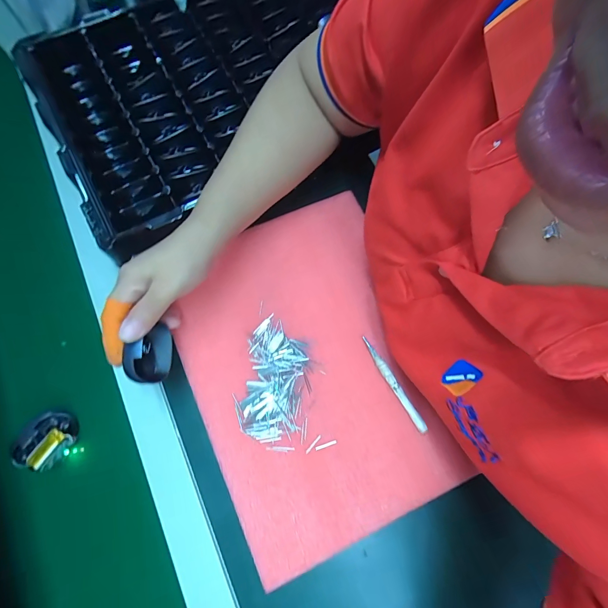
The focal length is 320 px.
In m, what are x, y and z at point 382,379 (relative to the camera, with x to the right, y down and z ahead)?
(0.083, 0.080, 0.342)

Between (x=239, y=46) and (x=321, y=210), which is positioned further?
(x=239, y=46)

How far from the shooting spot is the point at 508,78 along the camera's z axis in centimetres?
16.8

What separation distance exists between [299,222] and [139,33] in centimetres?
36.1

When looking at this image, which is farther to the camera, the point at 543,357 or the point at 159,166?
the point at 159,166

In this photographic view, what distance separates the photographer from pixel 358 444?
1.072ft

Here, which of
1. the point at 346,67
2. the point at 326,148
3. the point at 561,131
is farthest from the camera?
the point at 326,148

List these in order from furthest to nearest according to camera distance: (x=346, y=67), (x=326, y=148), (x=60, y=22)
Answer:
(x=60, y=22)
(x=326, y=148)
(x=346, y=67)

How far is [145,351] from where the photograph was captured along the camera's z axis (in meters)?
0.281

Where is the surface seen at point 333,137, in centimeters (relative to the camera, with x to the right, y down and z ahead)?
(3.3, -18.7, 36.4)

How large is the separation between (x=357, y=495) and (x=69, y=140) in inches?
20.20

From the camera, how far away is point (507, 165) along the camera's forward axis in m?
0.181

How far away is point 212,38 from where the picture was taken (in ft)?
1.460

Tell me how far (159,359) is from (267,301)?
0.128 meters

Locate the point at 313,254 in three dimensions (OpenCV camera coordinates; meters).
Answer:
(0.011, -0.059, 0.382)

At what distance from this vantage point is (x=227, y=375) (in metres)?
0.342

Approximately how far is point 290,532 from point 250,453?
3.13 inches

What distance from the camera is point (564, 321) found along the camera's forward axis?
171mm

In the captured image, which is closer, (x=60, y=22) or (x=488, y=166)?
(x=488, y=166)

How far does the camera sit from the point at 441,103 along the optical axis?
8.22 inches

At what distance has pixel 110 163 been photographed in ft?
1.359

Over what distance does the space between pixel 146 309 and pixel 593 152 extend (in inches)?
11.28

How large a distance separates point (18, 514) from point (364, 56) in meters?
0.744
